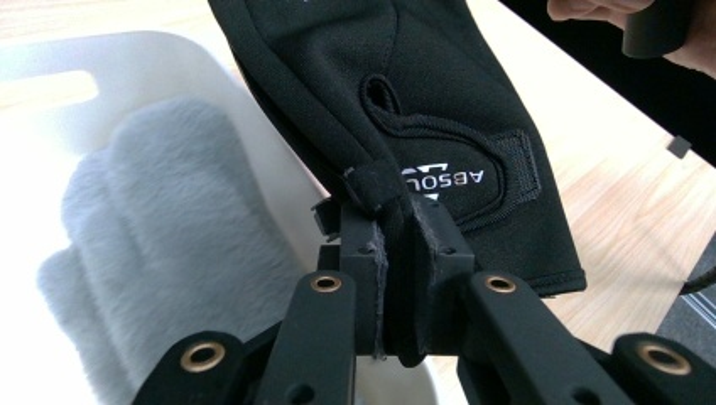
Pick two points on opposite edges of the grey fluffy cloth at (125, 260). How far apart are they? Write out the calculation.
Actual size ≈ 13.7 cm
Endpoints: (47, 302), (258, 191)
Apparent size = sqrt((258 - 47)^2 + (302 - 191)^2) = 238 px
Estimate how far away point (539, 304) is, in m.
0.066
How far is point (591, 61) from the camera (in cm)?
62.5
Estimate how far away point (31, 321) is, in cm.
20.4
